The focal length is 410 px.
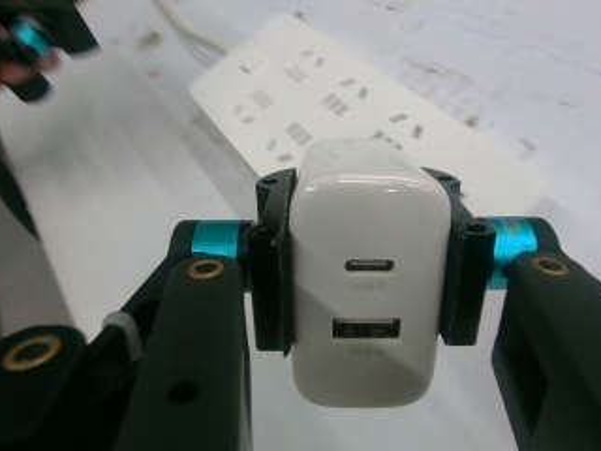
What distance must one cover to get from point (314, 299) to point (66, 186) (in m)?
0.304

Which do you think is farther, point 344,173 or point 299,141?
point 299,141

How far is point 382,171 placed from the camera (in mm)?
82

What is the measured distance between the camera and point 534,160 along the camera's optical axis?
19.1cm

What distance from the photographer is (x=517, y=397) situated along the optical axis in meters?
0.070

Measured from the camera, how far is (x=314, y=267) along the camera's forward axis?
0.087m

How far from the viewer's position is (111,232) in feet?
0.921

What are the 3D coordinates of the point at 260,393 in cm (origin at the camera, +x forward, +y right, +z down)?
(18.9, -1.8, 7.7)

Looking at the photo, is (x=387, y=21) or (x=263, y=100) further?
(x=387, y=21)

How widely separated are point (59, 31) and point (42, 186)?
176 millimetres

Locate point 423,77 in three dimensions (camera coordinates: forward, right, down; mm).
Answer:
(242, 74, -89)

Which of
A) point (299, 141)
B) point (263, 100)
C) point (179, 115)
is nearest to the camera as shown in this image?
point (299, 141)

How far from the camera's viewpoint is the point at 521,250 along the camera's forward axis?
83 mm

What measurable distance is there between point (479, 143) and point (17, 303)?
4.915ft

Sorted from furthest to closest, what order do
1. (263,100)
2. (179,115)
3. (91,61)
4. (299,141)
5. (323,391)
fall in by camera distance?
1. (91,61)
2. (179,115)
3. (263,100)
4. (299,141)
5. (323,391)

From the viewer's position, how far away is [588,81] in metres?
0.200

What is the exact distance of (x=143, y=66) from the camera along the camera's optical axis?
1.221ft

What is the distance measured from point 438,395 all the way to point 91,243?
240mm

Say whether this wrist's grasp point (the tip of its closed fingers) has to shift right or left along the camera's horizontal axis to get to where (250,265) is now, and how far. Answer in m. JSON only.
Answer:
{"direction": "left", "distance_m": 0.024}

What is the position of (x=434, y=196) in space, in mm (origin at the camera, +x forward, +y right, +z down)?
(81, 27, -6)

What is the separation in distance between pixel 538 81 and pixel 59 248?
322 mm

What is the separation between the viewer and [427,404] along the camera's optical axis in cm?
16.0

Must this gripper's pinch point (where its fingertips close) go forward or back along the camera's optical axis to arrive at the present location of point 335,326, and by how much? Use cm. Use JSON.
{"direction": "back", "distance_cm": 2.1}

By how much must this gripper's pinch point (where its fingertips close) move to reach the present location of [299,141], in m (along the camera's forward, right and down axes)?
(0.102, -0.015, -0.050)

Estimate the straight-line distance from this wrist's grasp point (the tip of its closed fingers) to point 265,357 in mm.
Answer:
106

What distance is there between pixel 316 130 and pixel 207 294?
6.20 inches

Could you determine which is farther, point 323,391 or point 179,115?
point 179,115
